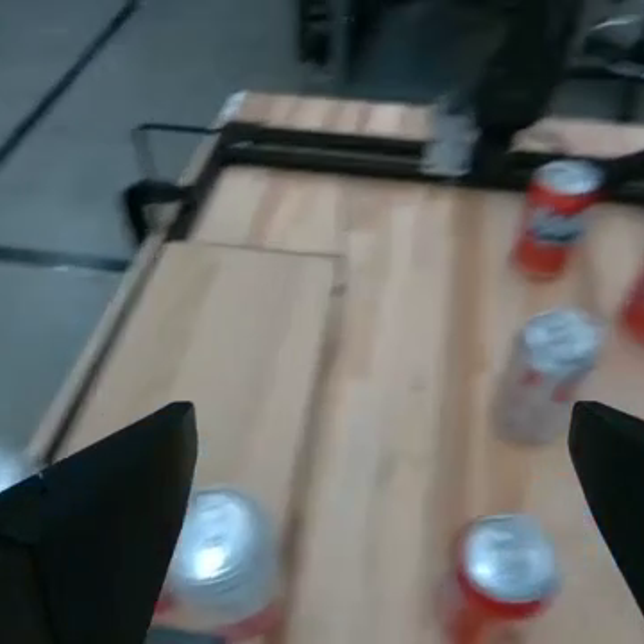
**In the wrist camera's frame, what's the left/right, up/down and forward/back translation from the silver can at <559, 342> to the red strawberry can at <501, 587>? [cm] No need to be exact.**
8 to the left, 14 down and 11 back

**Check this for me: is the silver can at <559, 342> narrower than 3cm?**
No.

